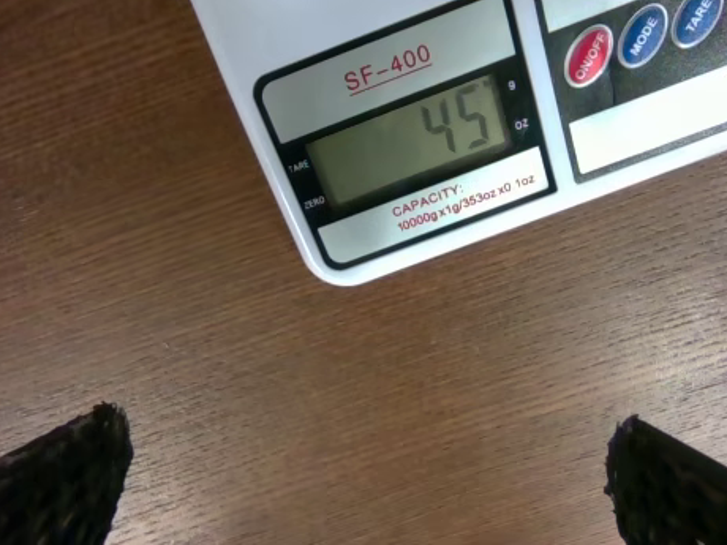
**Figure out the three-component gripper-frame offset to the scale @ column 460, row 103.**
Right: 2.2 cm; up: 5.0 cm; forward: 7.0 cm

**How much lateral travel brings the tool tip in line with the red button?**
Right: 5.6 cm

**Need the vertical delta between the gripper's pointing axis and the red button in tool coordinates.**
Up: 6.3 cm

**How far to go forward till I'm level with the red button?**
7.3 cm

